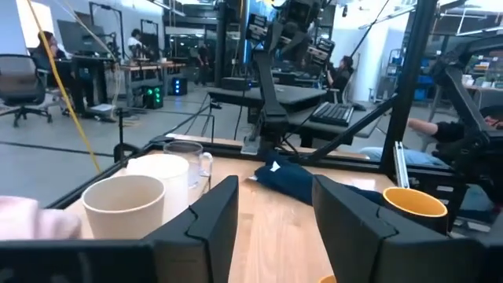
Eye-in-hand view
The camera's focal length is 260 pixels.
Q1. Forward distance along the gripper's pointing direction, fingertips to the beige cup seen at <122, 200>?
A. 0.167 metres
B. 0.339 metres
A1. A

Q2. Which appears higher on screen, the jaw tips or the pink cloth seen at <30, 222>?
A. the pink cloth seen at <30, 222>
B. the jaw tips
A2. B

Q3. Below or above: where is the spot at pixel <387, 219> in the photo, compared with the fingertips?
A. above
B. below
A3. B

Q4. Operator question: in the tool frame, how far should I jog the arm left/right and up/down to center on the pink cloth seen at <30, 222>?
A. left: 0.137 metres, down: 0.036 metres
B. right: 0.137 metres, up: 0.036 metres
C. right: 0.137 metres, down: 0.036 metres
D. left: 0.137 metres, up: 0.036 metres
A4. A

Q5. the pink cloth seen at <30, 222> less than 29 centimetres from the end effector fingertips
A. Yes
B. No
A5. A

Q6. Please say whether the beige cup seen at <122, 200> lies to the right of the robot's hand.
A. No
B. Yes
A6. A

